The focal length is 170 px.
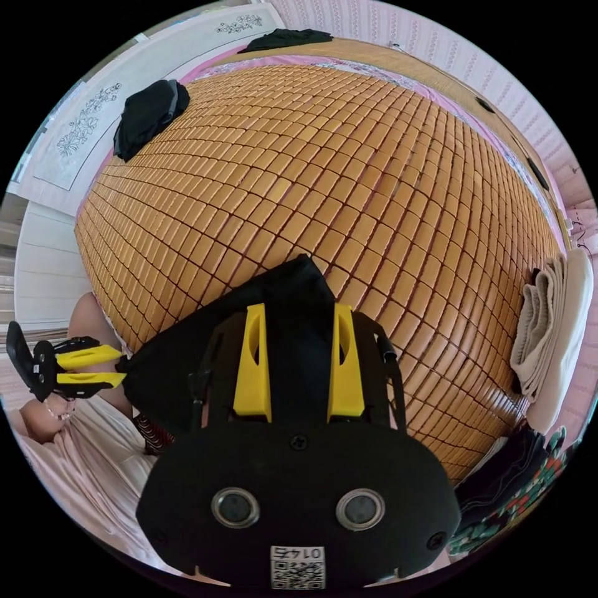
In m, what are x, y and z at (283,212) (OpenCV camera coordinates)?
(-0.022, -0.132, 0.230)

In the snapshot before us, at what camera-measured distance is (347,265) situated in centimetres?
21.6

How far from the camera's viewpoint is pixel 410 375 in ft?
0.655

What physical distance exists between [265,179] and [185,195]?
15.6 cm

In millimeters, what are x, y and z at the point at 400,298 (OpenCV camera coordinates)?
(134, -8, 205)

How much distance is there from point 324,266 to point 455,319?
0.209m

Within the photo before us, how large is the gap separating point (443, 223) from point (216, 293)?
364 mm

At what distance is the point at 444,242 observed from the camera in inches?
7.85

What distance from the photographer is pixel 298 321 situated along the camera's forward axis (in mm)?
213

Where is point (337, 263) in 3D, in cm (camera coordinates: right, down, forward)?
(5.1, -5.3, 21.8)

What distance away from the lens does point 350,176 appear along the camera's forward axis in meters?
0.220

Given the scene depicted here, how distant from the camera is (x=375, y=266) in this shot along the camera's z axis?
21.2cm

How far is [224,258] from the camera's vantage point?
0.764 ft

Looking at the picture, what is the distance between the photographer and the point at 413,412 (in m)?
0.198

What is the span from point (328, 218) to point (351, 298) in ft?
0.374

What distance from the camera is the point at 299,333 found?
0.693ft

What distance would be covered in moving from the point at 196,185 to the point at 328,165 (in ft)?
0.775

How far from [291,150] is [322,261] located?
211mm
